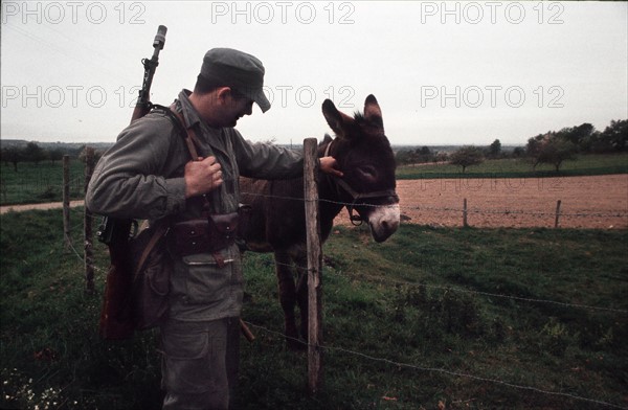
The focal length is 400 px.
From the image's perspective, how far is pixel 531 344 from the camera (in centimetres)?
626

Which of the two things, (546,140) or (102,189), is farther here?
(546,140)

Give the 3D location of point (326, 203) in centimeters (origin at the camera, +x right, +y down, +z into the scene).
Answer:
(14, -2, 448)

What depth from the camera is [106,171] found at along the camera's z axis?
2047 millimetres

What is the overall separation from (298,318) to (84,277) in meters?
4.48

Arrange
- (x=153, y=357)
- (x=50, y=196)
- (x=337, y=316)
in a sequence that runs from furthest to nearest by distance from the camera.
(x=50, y=196), (x=337, y=316), (x=153, y=357)

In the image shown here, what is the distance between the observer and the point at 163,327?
2395 millimetres

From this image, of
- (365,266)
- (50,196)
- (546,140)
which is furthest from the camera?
(546,140)

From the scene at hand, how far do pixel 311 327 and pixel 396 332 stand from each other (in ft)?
7.34

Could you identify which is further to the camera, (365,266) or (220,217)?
(365,266)

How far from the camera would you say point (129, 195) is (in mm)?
2039

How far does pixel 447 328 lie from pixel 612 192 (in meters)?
30.2

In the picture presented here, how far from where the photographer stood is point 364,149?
12.6 feet

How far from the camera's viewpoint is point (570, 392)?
4.81m

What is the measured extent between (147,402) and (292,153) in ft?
8.29

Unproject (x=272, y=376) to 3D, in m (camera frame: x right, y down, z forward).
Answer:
(-0.42, 1.72, 3.99)

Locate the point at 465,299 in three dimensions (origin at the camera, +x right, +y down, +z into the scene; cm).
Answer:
(266, 167, 697)

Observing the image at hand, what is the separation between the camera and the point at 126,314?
2.45 meters

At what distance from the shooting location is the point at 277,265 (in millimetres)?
4871

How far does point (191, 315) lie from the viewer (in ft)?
7.58

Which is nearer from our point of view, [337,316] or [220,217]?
[220,217]

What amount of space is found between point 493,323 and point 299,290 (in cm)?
381

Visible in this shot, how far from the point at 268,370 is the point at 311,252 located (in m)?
1.32
